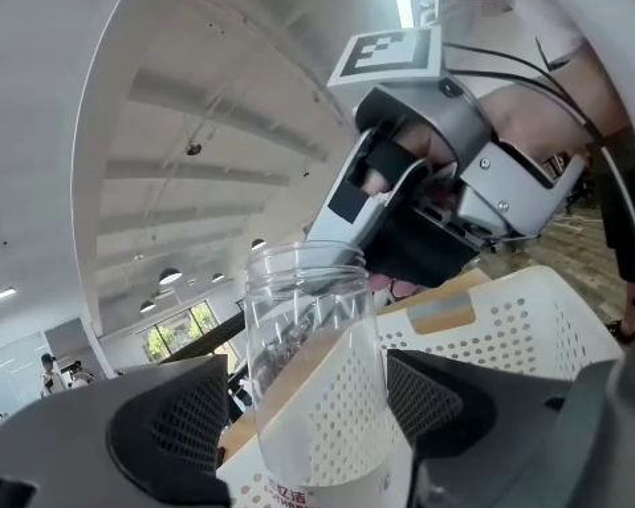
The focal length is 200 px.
Operator: Which sits in front relative to the camera, point <253, 93> or point <252, 231>?
Robot: Should be point <253, 93>.
Operator: Does point <426, 173> appear deeper in the image than point <272, 109>?
Robot: no
Operator: So how far is point <252, 231> from point <138, 247>? A rough figure will do.
Robot: Roughly 11 feet.
